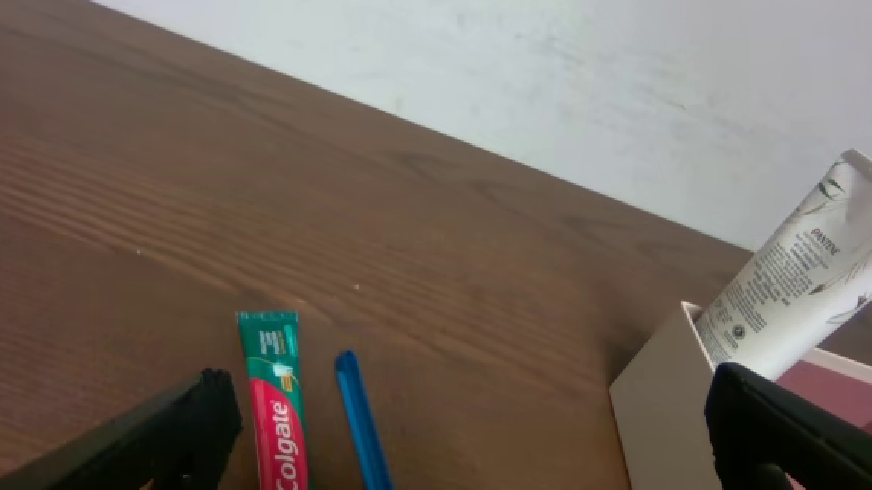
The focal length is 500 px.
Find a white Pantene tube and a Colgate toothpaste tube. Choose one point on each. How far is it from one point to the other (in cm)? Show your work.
White Pantene tube: pixel (865, 228), depth ≈ 24.0 cm
Colgate toothpaste tube: pixel (268, 328), depth ≈ 28.3 cm
Gap across the image ≈ 31.4 cm
Depth gap = 28.3 − 24.0 = 4.3 cm
Distance = √(gap across the image² + depth gap²) = √(31.4² + 4.3²) = 31.7 cm
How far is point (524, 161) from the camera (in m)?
0.633
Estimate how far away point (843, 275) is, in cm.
24.6
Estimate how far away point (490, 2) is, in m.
0.540
